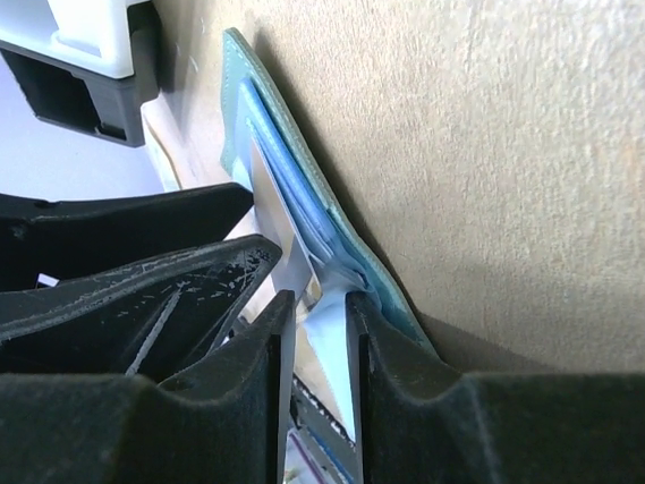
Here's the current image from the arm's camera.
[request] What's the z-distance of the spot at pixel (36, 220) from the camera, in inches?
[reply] Roughly 6.5 in
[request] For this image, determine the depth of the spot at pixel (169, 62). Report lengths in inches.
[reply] Roughly 9.7 in
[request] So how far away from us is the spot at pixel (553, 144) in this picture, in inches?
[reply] Roughly 2.4 in
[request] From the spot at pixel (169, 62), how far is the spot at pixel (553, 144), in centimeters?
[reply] Roughly 23.6 cm
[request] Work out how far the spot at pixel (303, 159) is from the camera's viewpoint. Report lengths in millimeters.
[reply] Roughly 124 mm
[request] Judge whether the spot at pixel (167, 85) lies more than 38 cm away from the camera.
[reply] No
